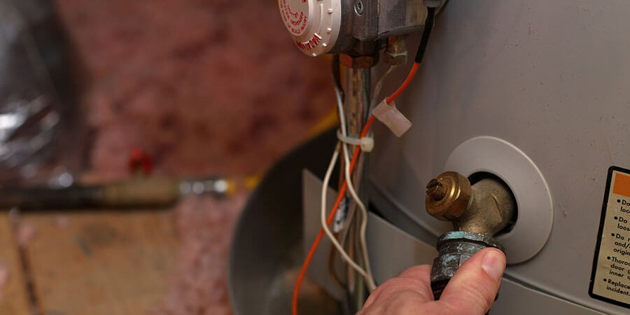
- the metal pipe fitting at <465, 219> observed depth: 14.8 inches
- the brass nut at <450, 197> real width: 0.8 inches
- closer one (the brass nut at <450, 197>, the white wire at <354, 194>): The brass nut
